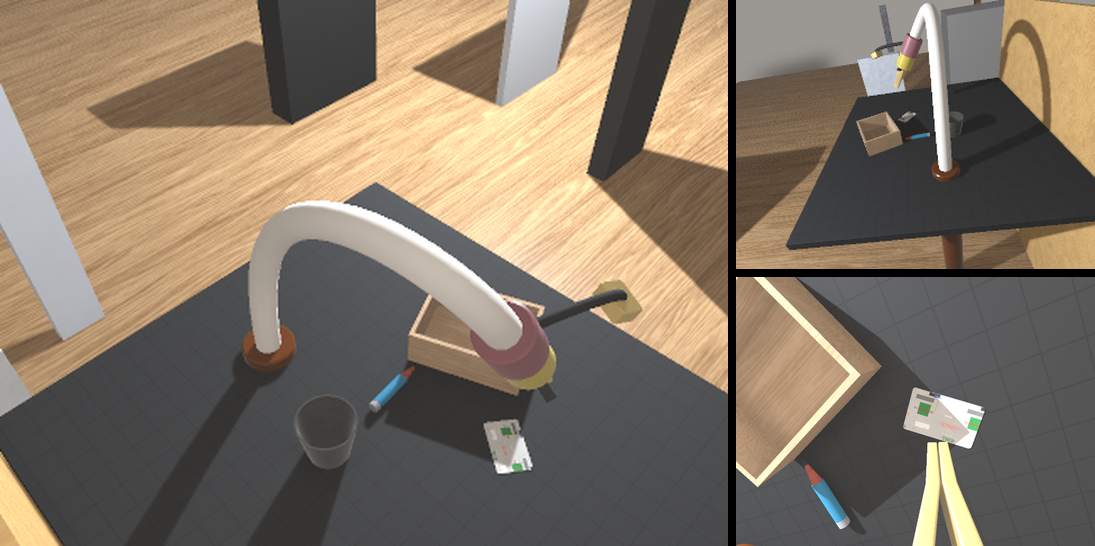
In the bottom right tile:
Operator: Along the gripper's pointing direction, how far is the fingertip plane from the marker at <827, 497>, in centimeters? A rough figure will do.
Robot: Approximately 7 centimeters.
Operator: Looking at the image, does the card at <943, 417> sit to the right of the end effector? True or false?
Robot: True
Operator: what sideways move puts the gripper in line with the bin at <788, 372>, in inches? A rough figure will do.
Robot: 7 inches to the left, more or less.
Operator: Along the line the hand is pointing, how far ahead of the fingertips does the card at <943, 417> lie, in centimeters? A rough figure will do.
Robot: Still 12 centimeters.
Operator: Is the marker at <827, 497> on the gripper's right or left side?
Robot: Left, as far as I can tell.
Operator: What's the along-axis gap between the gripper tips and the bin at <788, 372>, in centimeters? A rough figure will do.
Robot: 17 centimeters or so.
